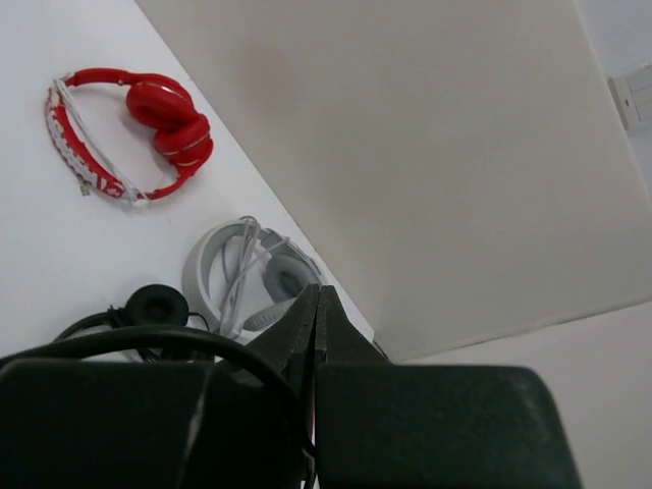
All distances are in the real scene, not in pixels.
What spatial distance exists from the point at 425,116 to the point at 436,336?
1.512 ft

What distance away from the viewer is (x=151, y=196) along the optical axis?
0.511 meters

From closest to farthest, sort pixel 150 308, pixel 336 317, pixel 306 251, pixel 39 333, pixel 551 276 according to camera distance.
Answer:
1. pixel 336 317
2. pixel 39 333
3. pixel 150 308
4. pixel 551 276
5. pixel 306 251

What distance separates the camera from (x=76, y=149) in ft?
1.478

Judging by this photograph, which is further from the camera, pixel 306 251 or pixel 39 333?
pixel 306 251

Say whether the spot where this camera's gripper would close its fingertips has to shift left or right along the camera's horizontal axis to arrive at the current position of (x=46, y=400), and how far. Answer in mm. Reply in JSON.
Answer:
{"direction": "left", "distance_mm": 17}

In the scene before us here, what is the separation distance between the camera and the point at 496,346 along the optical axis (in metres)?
0.780

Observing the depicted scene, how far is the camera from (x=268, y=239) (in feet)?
2.092

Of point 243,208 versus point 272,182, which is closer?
point 243,208

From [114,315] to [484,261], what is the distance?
582 millimetres

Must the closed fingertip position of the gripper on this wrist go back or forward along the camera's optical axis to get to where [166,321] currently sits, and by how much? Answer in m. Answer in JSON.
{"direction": "forward", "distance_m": 0.289}

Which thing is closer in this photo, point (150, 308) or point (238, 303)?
point (150, 308)

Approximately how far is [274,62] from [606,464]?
0.739 metres

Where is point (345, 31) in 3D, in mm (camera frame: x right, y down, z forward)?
(16, -307, 580)

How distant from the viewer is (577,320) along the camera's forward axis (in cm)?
71.7

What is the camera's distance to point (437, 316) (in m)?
0.812

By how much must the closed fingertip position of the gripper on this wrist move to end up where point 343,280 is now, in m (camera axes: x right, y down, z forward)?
(0.024, 0.062, 0.689)

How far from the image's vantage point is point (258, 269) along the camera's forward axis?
65.6cm

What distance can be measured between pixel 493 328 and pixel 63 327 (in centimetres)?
70.8

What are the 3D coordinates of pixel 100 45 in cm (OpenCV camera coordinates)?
(-33.4, -27.9, 56.2)

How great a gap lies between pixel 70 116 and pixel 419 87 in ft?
1.514

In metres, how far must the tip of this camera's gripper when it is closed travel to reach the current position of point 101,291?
0.392

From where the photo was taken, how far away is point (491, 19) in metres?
0.519

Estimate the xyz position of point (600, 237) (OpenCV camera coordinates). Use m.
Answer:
(0.421, -0.006, 0.627)

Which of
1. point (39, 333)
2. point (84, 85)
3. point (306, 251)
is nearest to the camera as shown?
point (39, 333)

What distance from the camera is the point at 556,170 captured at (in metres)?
0.594

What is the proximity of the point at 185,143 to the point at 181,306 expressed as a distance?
226mm
